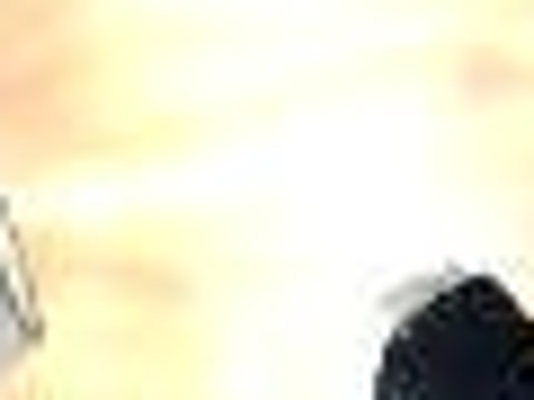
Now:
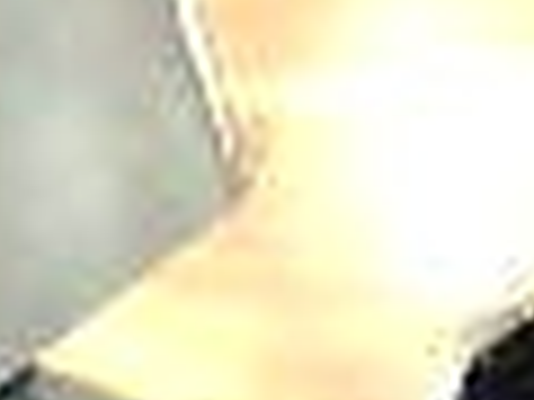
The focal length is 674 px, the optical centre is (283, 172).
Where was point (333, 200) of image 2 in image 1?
[141, 345]
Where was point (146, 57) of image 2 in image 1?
out of view
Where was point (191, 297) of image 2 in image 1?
out of view
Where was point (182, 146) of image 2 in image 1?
out of view
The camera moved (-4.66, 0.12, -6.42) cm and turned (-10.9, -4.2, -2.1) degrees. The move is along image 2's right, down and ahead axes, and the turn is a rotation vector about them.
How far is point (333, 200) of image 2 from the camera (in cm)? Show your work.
Same point in image 1: (141, 345)
Lens distortion: too large to triangulate
Estimated depth ~ 25.9 cm
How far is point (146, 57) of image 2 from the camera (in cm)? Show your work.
Same point in image 1: out of view, so can't triangulate
Estimated depth ~ 23.7 cm
